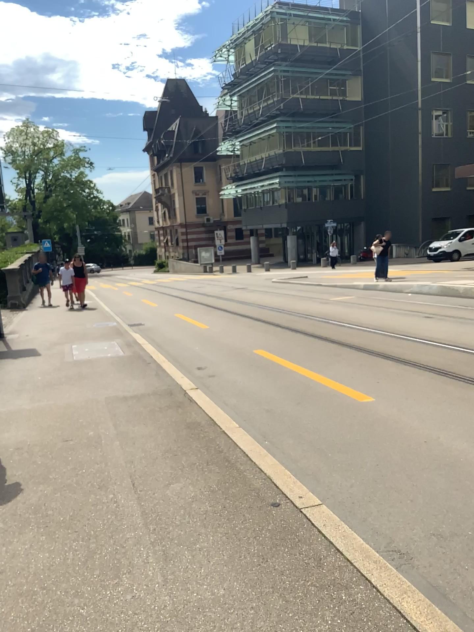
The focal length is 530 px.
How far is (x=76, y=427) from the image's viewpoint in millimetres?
4488

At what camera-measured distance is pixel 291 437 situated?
13.6 feet

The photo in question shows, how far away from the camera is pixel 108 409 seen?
16.1ft

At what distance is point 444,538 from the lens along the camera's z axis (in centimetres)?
269

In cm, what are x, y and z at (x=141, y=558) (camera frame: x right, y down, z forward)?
(-46, 119, 252)

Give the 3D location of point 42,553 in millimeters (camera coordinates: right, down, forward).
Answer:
(-960, 1208, 2611)

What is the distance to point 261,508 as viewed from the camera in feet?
9.67

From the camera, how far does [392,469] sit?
137 inches

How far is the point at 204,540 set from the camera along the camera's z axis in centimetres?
264

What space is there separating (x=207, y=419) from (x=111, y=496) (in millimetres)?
1405

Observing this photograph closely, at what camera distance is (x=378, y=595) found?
219 cm

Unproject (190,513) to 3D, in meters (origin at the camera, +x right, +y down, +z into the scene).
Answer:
(-0.25, 1.13, 2.93)

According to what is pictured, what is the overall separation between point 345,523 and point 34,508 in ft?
5.82

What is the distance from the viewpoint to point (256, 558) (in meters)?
2.47

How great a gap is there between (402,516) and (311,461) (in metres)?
0.85
